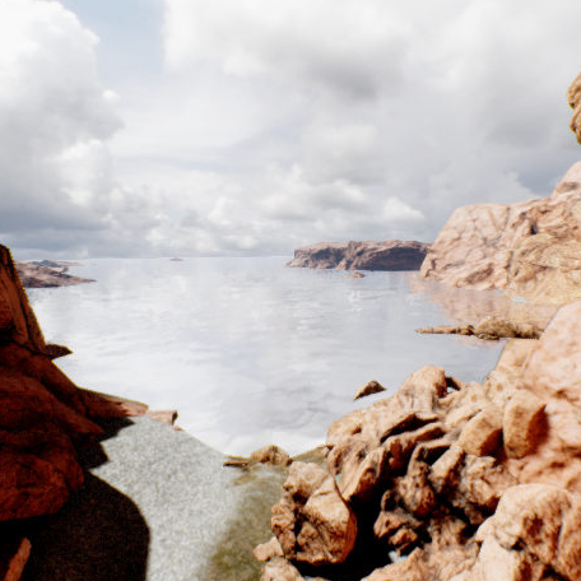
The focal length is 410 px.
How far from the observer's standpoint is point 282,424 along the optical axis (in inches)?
1164

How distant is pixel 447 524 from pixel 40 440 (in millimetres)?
17504

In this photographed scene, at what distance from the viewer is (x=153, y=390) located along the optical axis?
36.8m

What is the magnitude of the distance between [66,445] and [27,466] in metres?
2.46

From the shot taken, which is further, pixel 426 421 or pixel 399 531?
pixel 426 421

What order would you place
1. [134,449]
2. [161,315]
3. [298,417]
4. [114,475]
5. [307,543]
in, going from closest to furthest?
[307,543] → [114,475] → [134,449] → [298,417] → [161,315]

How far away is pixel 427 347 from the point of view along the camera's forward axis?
5115cm

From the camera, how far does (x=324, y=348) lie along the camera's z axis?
168 ft

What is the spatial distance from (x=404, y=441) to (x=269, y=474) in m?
8.46

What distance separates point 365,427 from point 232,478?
7.37 m

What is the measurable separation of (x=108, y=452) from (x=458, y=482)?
1700 cm

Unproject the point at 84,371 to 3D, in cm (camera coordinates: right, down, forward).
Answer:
(-2123, 829, 4264)

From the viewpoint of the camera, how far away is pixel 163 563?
49.7 feet

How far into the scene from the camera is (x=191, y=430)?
95.0 ft

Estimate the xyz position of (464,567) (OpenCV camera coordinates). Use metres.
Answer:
(5.24, 8.32, 12.73)

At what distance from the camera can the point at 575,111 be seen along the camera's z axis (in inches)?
1626

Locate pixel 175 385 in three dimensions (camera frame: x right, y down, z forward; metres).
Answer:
(-10.63, 8.69, 38.12)

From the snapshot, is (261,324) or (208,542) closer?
(208,542)

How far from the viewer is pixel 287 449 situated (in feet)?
85.8

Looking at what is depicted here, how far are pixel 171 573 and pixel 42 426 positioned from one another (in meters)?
9.44

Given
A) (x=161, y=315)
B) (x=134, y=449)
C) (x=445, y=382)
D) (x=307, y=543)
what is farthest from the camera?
(x=161, y=315)

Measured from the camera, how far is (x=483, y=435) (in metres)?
16.0
